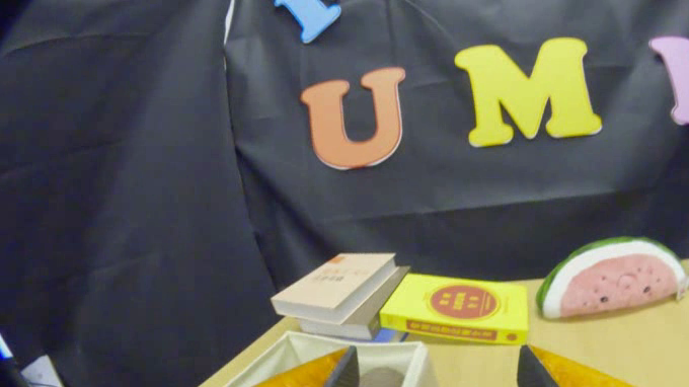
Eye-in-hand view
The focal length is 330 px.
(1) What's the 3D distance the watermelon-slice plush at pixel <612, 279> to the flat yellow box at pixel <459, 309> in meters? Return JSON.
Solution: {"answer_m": 0.283}
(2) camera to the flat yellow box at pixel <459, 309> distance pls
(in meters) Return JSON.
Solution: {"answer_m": 0.503}
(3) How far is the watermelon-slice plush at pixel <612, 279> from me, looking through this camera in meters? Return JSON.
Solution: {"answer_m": 0.396}
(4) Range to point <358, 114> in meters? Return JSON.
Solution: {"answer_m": 0.926}
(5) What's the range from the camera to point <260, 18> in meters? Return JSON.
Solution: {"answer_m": 1.043}
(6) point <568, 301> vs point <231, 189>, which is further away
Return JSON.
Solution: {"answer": "point <231, 189>"}
